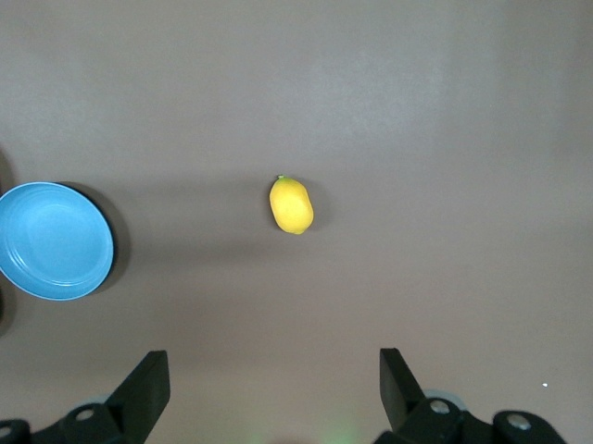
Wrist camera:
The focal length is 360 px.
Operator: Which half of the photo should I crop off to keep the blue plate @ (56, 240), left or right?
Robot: right
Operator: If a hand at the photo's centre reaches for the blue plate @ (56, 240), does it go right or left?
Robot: left
